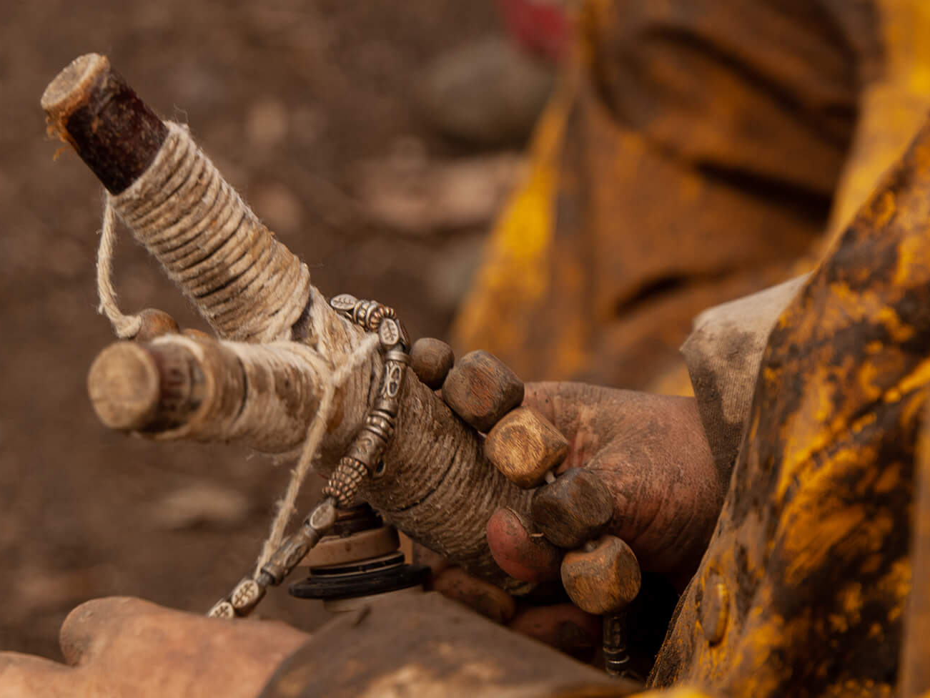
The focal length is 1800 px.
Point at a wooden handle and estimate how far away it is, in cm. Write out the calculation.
Position in the image: (261, 344)
Edge pixels: (41, 97), (502, 585)
Span in pixels = √((502 − 41)² + (585 − 97)²) = 671 px
Real span ≈ 14.0 cm
Depth = focal length × real span ÷ span in pixels = 1800 × 14.0 ÷ 671 = 37.6 cm
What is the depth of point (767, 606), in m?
0.355
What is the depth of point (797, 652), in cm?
35.5
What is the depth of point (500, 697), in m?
0.325
